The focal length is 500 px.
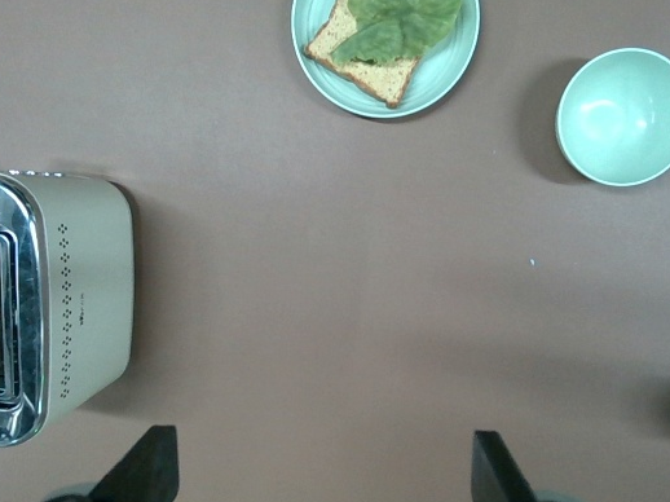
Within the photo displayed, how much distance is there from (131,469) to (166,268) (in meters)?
0.513

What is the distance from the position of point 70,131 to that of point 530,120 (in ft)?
1.741

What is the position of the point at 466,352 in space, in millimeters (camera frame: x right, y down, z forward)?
(157, 121, 587)

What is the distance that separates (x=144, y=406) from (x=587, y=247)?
1.876 ft

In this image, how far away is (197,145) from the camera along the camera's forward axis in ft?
1.940

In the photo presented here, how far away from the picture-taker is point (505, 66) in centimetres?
54.9

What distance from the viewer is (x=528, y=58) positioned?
1.788 feet

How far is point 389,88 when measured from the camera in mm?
537

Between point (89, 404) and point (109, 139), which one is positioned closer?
point (109, 139)

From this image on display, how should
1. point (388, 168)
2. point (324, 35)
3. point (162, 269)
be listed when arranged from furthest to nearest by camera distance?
1. point (162, 269)
2. point (388, 168)
3. point (324, 35)

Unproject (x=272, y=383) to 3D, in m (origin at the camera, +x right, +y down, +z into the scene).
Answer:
(-0.077, 0.163, 0.615)

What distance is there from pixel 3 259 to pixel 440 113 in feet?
1.477

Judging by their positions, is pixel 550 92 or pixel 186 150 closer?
pixel 550 92

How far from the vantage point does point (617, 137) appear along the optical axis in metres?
0.536

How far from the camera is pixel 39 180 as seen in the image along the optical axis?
470 millimetres

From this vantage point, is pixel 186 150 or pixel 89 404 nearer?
pixel 186 150

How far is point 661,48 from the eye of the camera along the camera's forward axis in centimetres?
53.1

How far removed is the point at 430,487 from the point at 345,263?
300 mm

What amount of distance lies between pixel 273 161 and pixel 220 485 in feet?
1.361

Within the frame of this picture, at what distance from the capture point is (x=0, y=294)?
0.468 m

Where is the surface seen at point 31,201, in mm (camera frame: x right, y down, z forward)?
(-258, -42, 437)

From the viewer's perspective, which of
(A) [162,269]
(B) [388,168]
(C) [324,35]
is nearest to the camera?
(C) [324,35]

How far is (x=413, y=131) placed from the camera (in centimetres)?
56.6
